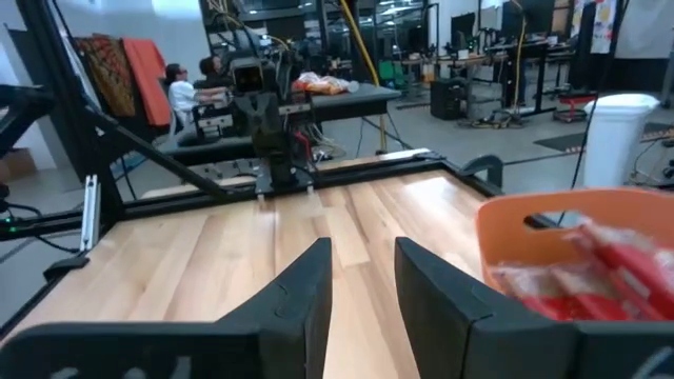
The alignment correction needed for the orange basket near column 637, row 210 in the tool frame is 28.7 centimetres to the right and 7.8 centimetres down.
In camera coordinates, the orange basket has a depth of 33.2 centimetres.
